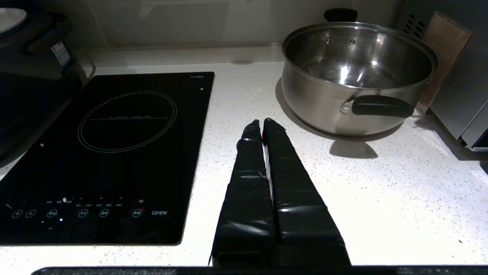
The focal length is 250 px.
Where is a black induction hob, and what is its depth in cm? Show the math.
Location: (103, 152)
Endpoints: (20, 158), (198, 158)
Apparent span = 198 - 20 = 178 px
True span ~ 28.5 cm
Depth = focal length * true span / apparent span = 250 * 28.5 / 178 = 40.0 cm
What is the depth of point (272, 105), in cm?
43.9
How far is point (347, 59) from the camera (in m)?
0.450
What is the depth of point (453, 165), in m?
0.334
